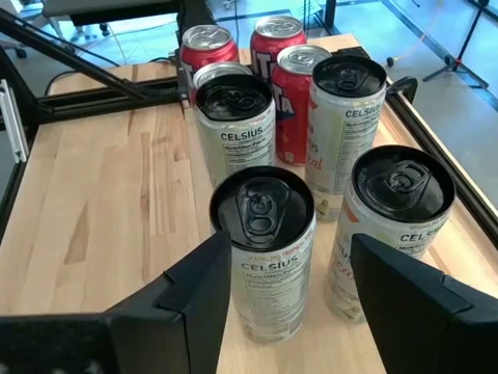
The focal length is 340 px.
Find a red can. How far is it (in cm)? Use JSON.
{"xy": [300, 57], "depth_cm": 32.8}
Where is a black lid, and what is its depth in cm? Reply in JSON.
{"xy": [233, 98], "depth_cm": 23.7}
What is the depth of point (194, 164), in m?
0.611
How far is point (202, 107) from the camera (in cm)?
23.1
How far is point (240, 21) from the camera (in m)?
2.855
